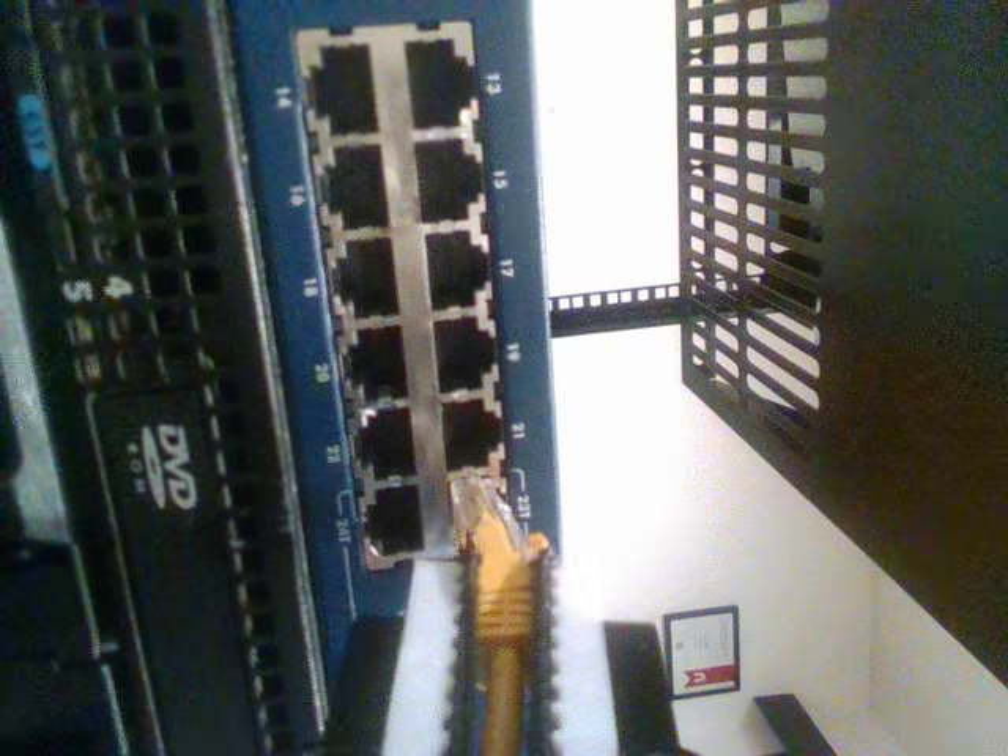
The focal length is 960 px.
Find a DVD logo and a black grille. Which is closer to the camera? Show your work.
DVD logo: pixel (166, 449), depth ~ 14.2 cm
Black grille: pixel (750, 55), depth ~ 44.9 cm
Compare the depths: 14.2 < 44.9
Closer: DVD logo
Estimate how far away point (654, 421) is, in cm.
272.9
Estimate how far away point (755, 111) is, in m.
0.446
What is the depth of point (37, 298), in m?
0.133
